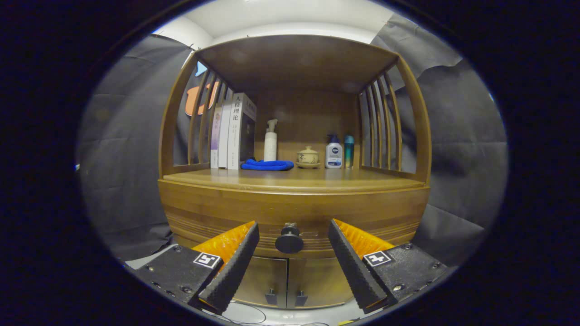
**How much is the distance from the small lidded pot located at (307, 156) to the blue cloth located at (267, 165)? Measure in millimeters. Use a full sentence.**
The small lidded pot located at (307, 156) and the blue cloth located at (267, 165) are 163 millimeters apart.

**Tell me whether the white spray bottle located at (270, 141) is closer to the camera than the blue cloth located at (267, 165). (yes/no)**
no

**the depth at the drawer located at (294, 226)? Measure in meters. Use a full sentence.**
Seen from the camera, the drawer located at (294, 226) lies at a depth of 0.186 meters.

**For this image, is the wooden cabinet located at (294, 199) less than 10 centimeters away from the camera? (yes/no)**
no

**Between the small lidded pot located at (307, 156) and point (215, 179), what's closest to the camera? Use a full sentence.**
In this photo, of the small lidded pot located at (307, 156) and point (215, 179), the one closer to the camera is point (215, 179).

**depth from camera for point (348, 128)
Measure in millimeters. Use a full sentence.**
The distance between the lens and point (348, 128) is 612 millimeters.

